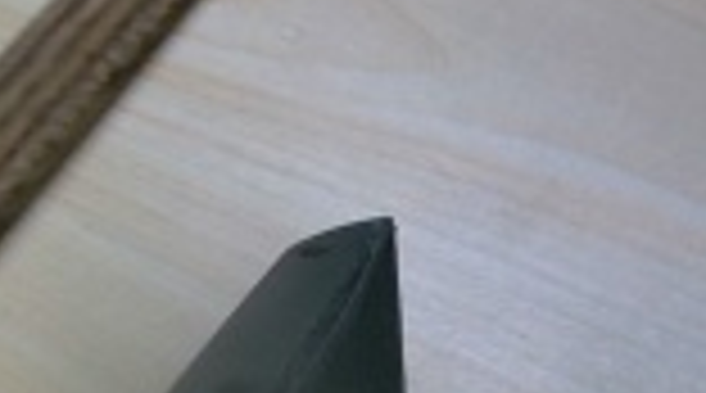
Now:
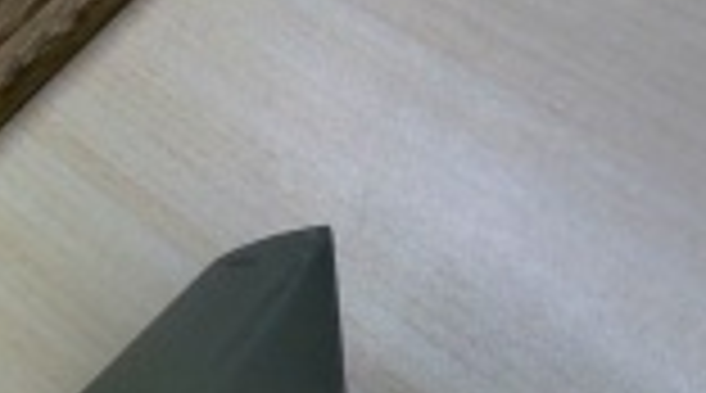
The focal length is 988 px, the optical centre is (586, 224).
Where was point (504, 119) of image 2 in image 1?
hidden
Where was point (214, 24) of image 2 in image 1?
[43, 295]
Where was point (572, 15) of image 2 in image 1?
hidden
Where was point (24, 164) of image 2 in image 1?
out of view
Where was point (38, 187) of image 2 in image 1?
out of view
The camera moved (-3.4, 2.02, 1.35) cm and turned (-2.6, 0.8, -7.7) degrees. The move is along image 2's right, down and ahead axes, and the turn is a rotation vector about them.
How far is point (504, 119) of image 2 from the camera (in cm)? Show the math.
Match in image 1: hidden, so can't triangulate
Depth by eye ≈ 12.5 cm
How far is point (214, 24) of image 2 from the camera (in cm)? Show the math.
Match in image 1: (43, 295)
Lens distortion: small
Without the rotation = (43, 295) rotated by (2.6, -0.8, 7.7) degrees = (24, 176)
Disparity in x = 24 - 214 = -190 px
Pixels from centre = 24 - 586 = -562 px
Depth = (focal length · move right - pixels from centre · move ahead) / disparity = (988 · (-3.4) - (-562) · 1.35) / (-190) = (-3359.2 - (-758.7)) / (-190) = -2600.5 / (-190) = 13.7 cm
